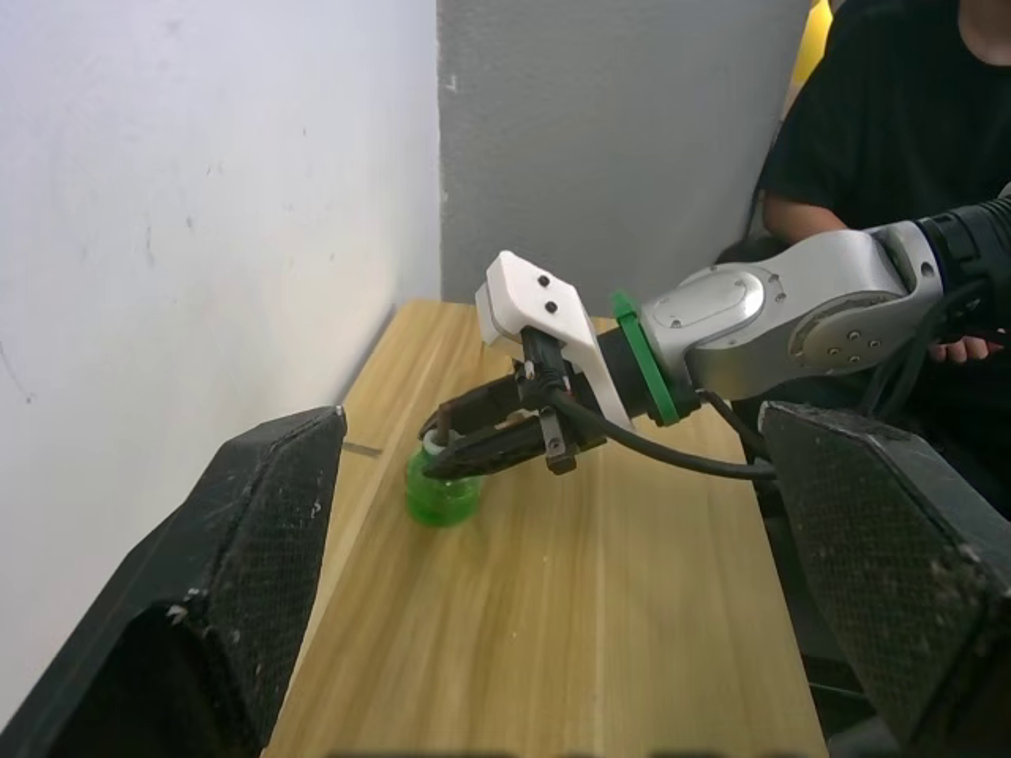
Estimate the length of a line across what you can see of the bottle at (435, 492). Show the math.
True size ≈ 4.3 cm
Edges: (407, 478), (474, 512)
Size in the image = √((474 − 407)² + (512 − 478)²) = 75 px
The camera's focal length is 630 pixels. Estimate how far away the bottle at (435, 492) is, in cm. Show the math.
Depth = focal length × true size / size in the image = 630 × 4.3 / 75 = 36.1 cm
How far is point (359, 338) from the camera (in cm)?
52.4
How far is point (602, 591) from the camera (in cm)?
31.6
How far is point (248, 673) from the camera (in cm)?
6.6
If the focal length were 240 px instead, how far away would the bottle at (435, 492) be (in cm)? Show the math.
Depth = focal length × true size / size in the image = 240 × 4.3 / 75 = 13.8 cm
